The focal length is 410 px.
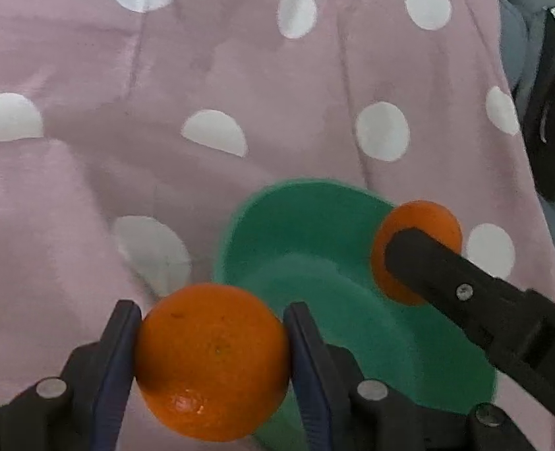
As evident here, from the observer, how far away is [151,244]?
0.273 meters

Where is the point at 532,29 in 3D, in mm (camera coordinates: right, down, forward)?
(632, -449, 746)

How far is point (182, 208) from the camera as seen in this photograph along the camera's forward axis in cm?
31.2

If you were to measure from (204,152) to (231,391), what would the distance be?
0.296 m

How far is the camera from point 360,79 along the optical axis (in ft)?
1.476

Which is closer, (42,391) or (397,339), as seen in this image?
(42,391)

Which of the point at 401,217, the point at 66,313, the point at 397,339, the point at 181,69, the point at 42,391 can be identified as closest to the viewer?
the point at 42,391

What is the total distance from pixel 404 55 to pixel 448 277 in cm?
41.1

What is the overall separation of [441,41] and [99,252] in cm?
46.5

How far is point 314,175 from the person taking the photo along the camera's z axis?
1.432 ft

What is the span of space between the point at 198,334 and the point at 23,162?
24.6cm

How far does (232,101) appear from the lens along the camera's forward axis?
418mm

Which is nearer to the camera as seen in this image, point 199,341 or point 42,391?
point 42,391

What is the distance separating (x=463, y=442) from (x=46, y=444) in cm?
8.2

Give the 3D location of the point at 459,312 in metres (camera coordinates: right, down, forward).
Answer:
(0.055, 0.026, 0.110)

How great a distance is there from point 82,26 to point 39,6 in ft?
0.143

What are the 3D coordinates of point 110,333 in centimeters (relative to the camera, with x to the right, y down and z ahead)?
(-4.2, 2.8, 9.4)

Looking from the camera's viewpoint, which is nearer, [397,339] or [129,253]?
[129,253]

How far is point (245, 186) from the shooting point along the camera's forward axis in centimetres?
36.2

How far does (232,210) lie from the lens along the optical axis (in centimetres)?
33.9

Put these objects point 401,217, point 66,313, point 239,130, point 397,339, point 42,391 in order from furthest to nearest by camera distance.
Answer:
point 239,130 → point 397,339 → point 66,313 → point 401,217 → point 42,391

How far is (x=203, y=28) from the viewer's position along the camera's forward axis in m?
0.362

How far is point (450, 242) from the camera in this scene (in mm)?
146
